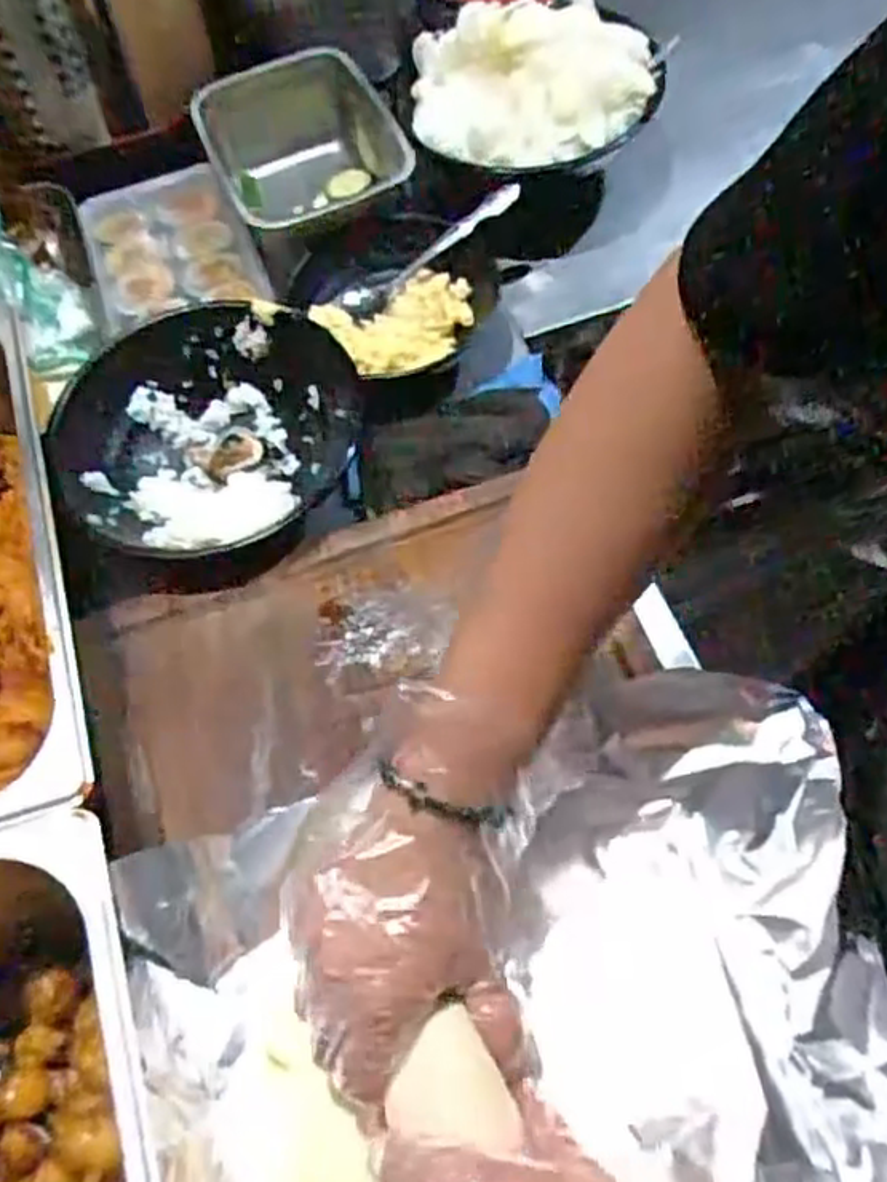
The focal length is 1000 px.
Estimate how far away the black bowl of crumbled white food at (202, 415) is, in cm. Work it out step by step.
Edge pixels: (46, 431), (359, 431)
Real size ~ 19.9 cm
Apparent size = 359 - 46 = 313 px
Depth = focal length * real size / apparent size = 1000 * 19.9 / 313 = 63.6 cm
